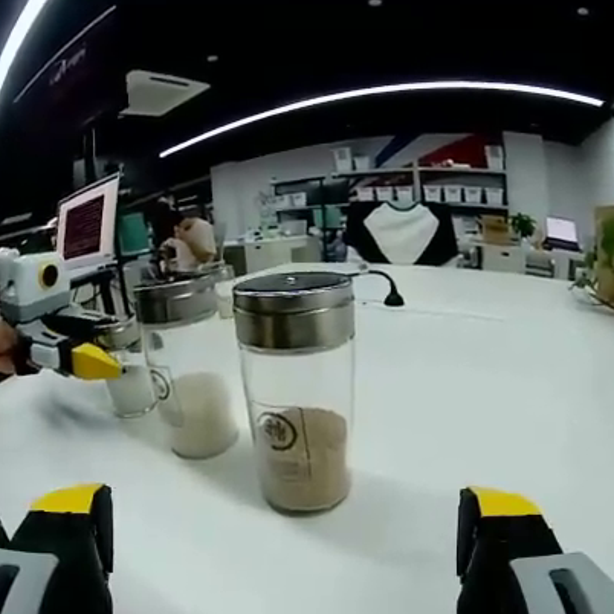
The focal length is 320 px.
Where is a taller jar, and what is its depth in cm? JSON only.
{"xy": [294, 316], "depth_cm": 12.1}
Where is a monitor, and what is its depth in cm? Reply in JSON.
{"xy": [86, 216], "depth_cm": 72.4}
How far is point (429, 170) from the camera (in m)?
3.972
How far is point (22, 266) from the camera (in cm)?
22.1
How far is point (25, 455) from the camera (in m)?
0.205
